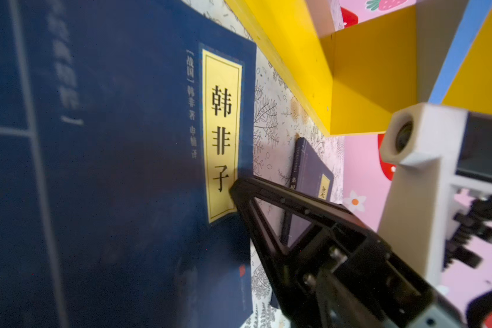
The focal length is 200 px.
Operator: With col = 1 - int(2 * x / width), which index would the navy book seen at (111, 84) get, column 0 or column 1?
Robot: column 1
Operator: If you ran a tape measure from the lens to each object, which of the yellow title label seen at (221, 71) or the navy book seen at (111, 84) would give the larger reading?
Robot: the yellow title label
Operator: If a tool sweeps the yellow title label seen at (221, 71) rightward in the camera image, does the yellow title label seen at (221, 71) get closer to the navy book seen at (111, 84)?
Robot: no
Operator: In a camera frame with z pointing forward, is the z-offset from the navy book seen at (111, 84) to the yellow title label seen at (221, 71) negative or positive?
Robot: positive
